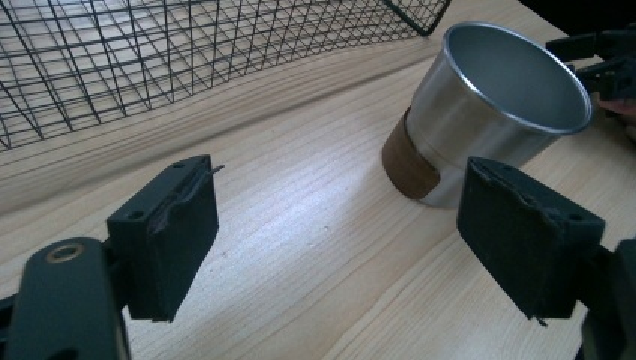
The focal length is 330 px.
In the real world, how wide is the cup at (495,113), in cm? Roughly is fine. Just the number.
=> 7
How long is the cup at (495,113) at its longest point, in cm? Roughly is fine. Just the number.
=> 10
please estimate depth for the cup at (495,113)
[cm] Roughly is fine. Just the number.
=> 14
